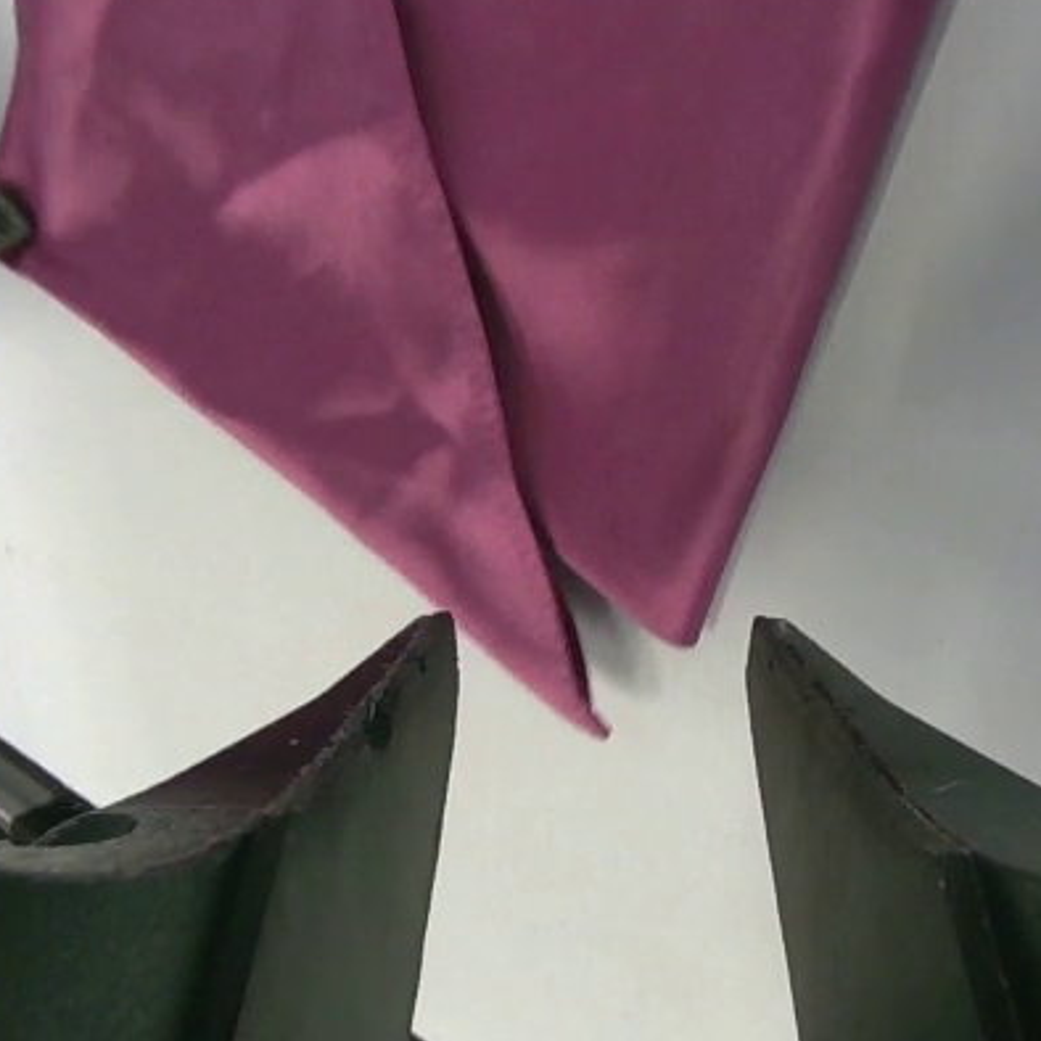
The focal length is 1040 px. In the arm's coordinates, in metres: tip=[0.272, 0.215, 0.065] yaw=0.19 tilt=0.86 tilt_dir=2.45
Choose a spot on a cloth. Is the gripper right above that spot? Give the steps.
Cloth: at (466, 180)
Going straight down, the gripper lands at: (763, 556)
Gap right in the image ≈ -0.061 m
Gap up in the image ≈ 0.067 m
Image right, in the arm's axes = (cos(yaw), sin(yaw)) = (cos(0.19), sin(0.19)) = (0.982, 0.189)
Image up, in the arm's axes = (-sin(yaw), cos(yaw)) = (-0.189, 0.982)
Move = gap right × image right + gap up × image up = -0.061 × (0.982, 0.189) + 0.067 × (-0.189, 0.982) = (-0.073, 0.054) m
Target = tip + move = (0.272, 0.215) + (-0.073, 0.054) = (0.199, 0.269) m
Length of the move = √((-0.073)² + 0.054²) = 0.091 m
Lined up (within 0.02 m)? 0.091 ≥ 0.02, so no
